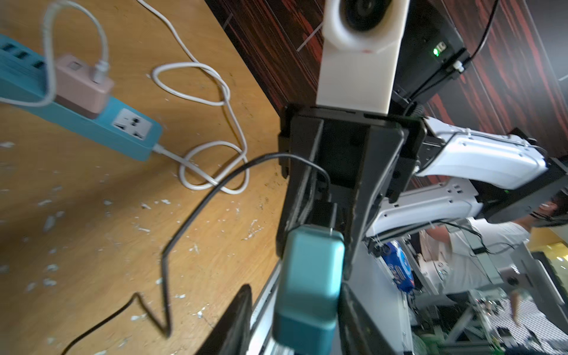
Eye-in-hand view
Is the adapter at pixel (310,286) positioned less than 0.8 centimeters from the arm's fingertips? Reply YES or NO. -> NO
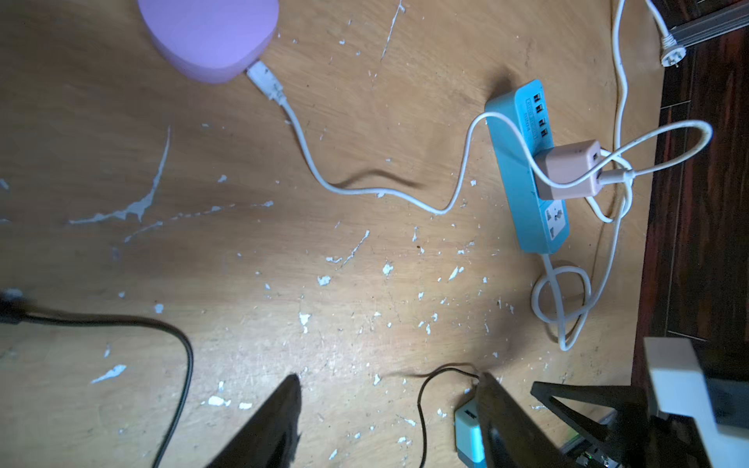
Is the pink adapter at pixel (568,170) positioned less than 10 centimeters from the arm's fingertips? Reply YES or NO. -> NO
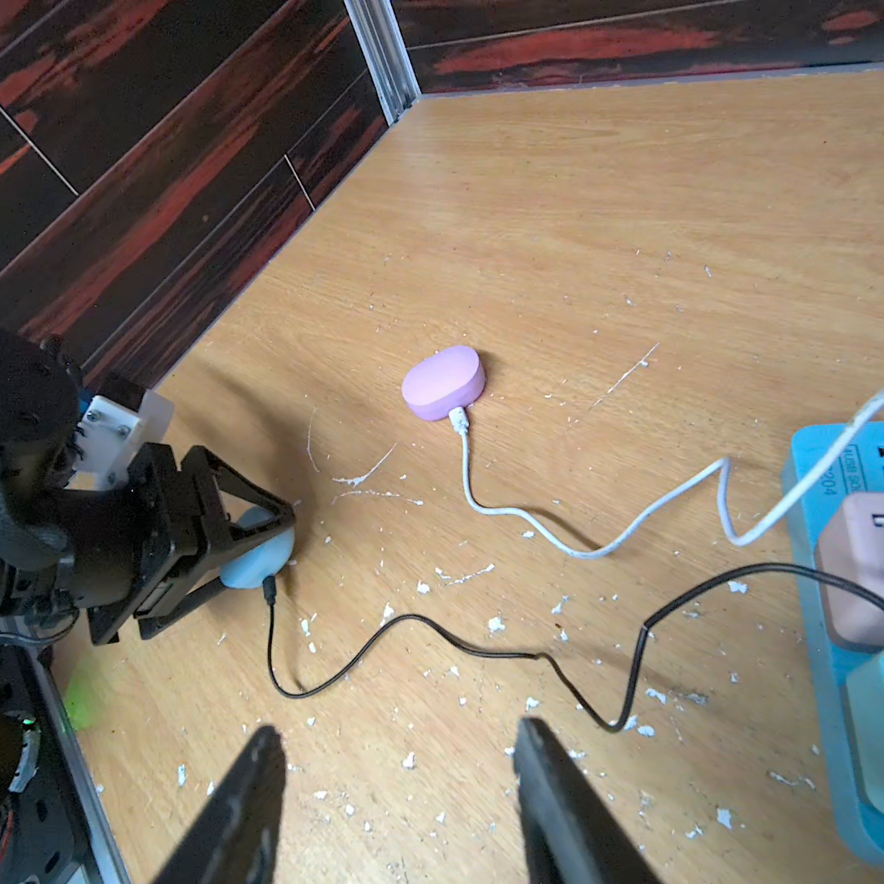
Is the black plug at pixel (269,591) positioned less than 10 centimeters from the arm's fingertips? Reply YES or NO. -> NO
